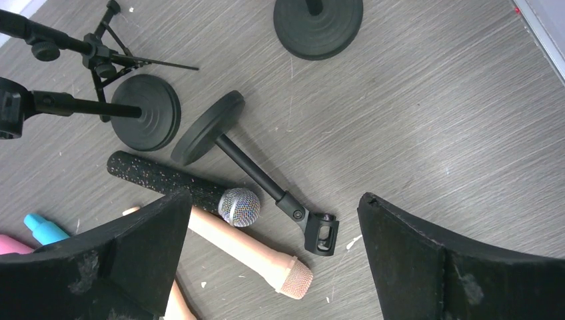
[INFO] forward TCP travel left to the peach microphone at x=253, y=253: 67 millimetres.
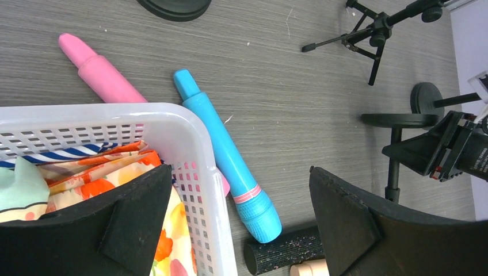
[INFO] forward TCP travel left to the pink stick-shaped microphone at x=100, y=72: 127 millimetres.
